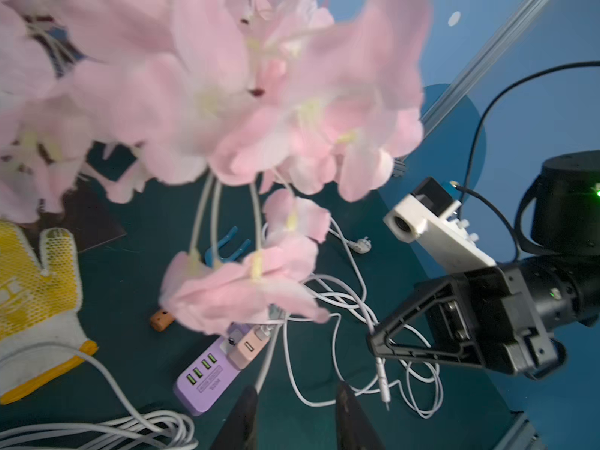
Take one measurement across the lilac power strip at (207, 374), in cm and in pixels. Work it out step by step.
Real size ≈ 4.8 cm
Opposite edges: (194, 361), (224, 391)
Size in the image = √((224 - 194)² + (391 - 361)²) = 42 px
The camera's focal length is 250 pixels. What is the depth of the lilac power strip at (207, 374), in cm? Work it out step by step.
Depth = focal length · real size / size in the image = 250 · 4.8 / 42 = 28.6 cm
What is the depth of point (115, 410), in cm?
26.5
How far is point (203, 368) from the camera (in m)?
0.296
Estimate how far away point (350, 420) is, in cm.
7.3
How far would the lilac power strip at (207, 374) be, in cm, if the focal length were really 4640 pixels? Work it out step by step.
Depth = focal length · real size / size in the image = 4640 · 4.8 / 42 = 530.3 cm
